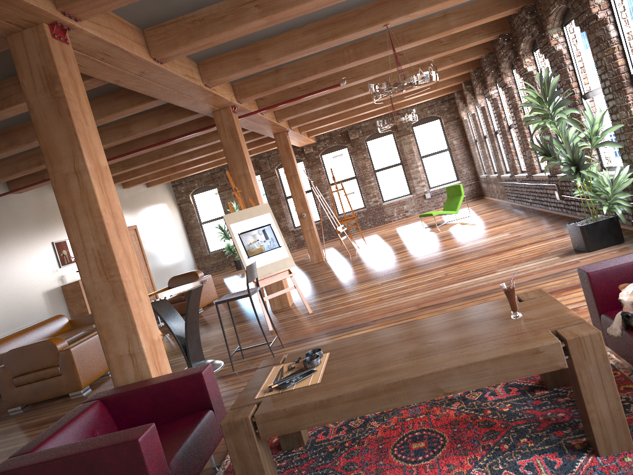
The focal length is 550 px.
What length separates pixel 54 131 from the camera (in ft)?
12.1

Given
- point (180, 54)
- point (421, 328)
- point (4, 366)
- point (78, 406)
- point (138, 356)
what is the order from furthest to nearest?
point (4, 366), point (180, 54), point (138, 356), point (78, 406), point (421, 328)

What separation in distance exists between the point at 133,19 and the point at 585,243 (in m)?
5.15

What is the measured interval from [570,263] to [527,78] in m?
4.17

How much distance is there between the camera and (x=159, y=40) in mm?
5070

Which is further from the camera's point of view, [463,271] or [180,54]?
[463,271]

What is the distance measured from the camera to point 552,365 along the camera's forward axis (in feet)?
7.72

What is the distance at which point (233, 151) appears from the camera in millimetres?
8055

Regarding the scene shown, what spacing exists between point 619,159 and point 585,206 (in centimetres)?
104

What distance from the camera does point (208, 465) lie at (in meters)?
3.49

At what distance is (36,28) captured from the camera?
3.67 m

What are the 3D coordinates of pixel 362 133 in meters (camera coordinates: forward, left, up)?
(16.91, -1.42, 2.42)

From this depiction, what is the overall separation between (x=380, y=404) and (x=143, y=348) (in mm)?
1931

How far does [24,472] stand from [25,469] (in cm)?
2

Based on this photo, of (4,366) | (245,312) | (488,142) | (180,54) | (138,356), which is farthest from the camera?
(488,142)

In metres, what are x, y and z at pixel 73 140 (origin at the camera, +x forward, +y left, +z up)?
(3.68, 1.63, 0.48)

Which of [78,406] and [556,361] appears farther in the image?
[78,406]

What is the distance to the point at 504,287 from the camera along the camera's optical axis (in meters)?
2.80

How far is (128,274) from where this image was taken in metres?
3.80

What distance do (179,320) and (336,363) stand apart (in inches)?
135

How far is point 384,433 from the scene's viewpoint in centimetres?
317

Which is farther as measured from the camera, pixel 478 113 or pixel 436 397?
pixel 478 113

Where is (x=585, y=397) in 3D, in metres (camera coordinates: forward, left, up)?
(2.34, -1.15, -0.79)
